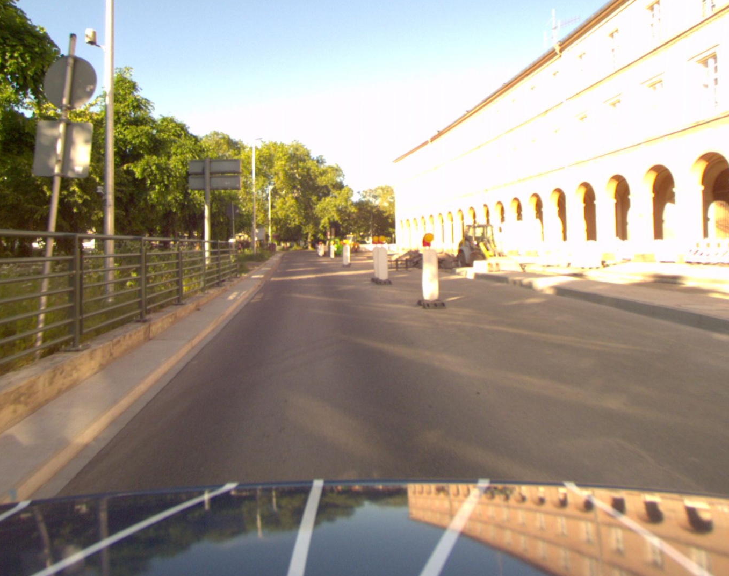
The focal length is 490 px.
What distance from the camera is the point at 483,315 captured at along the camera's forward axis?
9.90m

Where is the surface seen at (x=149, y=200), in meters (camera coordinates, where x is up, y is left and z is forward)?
(4.43, 11.13, 23.58)

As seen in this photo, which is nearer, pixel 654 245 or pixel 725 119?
pixel 725 119

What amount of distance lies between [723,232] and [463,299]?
785 inches

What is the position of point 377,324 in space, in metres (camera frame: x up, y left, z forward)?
(-0.64, -0.15, 9.10)

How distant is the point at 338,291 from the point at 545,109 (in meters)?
26.4

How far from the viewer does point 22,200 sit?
15879 mm

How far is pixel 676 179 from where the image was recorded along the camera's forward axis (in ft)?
74.7

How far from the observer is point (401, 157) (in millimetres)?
69611

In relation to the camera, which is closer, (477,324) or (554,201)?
(477,324)

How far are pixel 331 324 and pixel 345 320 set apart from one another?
52cm

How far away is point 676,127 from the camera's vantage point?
22.5 meters

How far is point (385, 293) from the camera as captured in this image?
1406 centimetres

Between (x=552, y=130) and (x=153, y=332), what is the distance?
106 ft

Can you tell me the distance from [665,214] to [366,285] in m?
20.6

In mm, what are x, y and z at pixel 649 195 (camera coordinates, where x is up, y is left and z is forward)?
(4640, -13694, 25092)

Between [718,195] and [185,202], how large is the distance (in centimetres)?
2931

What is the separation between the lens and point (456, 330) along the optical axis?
28.0ft

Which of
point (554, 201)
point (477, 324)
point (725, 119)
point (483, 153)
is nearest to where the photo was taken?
point (477, 324)

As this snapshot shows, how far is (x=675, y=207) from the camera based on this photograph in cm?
2785

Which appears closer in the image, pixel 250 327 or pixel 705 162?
pixel 250 327

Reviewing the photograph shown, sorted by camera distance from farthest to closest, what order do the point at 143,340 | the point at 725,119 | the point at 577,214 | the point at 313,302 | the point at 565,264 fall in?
the point at 577,214
the point at 565,264
the point at 725,119
the point at 313,302
the point at 143,340

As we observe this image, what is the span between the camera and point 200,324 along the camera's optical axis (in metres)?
8.69
